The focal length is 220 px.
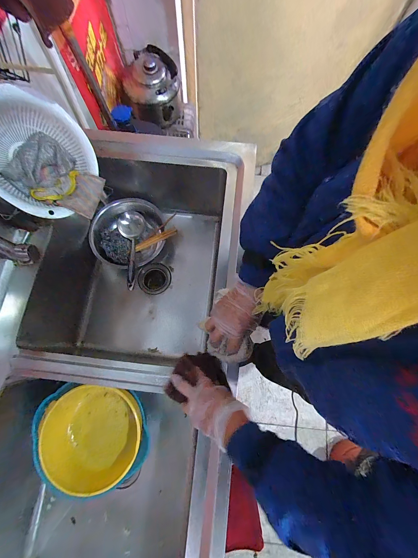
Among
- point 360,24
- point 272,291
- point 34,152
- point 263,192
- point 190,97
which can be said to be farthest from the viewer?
point 190,97

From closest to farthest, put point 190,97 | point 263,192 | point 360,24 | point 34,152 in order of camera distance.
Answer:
1. point 263,192
2. point 34,152
3. point 360,24
4. point 190,97

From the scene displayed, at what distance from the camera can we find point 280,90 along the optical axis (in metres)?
1.00

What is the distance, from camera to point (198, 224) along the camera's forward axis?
0.78m

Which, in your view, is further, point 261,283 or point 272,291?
point 261,283

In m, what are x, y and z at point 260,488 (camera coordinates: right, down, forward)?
(0.065, 0.267, 0.260)

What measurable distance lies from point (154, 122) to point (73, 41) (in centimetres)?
34.9

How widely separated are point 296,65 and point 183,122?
507 mm

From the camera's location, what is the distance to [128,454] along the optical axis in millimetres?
455

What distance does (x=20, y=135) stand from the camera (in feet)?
1.60

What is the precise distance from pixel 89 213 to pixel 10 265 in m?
0.21

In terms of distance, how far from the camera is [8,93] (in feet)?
1.38

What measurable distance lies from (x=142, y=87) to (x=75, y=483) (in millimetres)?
1256

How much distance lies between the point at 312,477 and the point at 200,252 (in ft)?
2.09

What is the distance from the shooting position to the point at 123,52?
0.94m

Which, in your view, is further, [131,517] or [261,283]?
[131,517]

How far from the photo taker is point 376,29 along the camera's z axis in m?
0.89

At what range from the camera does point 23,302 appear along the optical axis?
19.70 inches

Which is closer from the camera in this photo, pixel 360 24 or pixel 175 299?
pixel 175 299

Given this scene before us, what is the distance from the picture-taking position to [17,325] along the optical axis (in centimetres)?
48.3

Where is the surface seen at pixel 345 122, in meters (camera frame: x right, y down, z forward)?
(0.144, -0.162, 0.243)

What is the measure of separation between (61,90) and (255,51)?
69.0 centimetres

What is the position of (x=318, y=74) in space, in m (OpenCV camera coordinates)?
(0.455, -0.838, 0.974)
